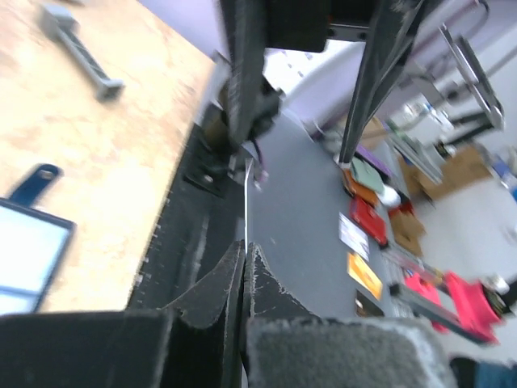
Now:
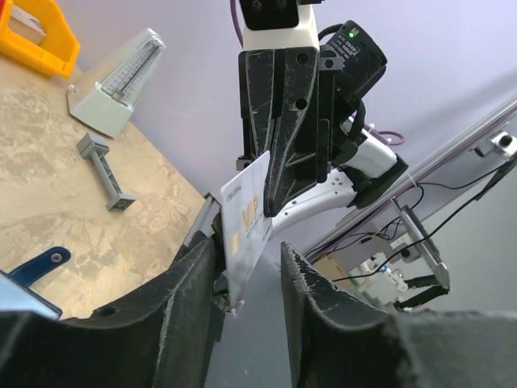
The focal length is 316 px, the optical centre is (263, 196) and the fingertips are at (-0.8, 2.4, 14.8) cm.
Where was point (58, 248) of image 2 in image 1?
[44, 166]
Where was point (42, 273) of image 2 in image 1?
[40, 191]
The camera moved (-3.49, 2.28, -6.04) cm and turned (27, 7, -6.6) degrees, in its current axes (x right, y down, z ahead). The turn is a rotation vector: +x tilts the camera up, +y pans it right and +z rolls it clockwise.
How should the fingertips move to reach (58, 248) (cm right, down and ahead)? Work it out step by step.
Match in image 1: (44, 166)
Lens distortion: small
Without the rotation = (44, 166) rotated by (-27, -7, 6.6) degrees = (-36, 293)
Disparity in x = -36 − 58 = -94 px
Pixels from centre = -36 − 263 = -299 px
Depth = (focal length × move right − pixels from centre × move ahead) ÷ disparity = (316 × (-3.49) − (-299) × (-6.04)) ÷ (-94) = (-1102.84 − 1805.96) ÷ (-94) = -2908.8 ÷ (-94) = 30.9 cm
Right of the camera ≈ -20.3 cm
Down from the camera ≈ 5.2 cm
From the fingertips = (right, down, depth) − fingertips = (-20.3, 5.2, 30.9) − (-0.8, 2.4, 14.8) = (-19.5, 2.8, 16.1) cm
Would the fingertips close on that exact spot? no
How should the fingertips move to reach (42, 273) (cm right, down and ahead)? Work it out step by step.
Match in image 1: (40, 191)
Lens distortion: small
Without the rotation = (40, 191) rotated by (-27, -7, 6.6) degrees = (-57, 323)
Disparity in x = -57 − 42 = -99 px
Pixels from centre = -57 − 263 = -320 px
Depth = (focal length × move right − pixels from centre × move ahead) ÷ disparity = (316 × (-3.49) − (-320) × (-6.04)) ÷ (-99) = (-1102.84 − 1932.8) ÷ (-99) = -3035.64 ÷ (-99) = 30.7 cm
Right of the camera ≈ -21.9 cm
Down from the camera ≈ 7.6 cm
From the fingertips = (right, down, depth) − fingertips = (-21.9, 7.6, 30.7) − (-0.8, 2.4, 14.8) = (-21.1, 5.2, 15.9) cm
Would the fingertips close on that exact spot? no
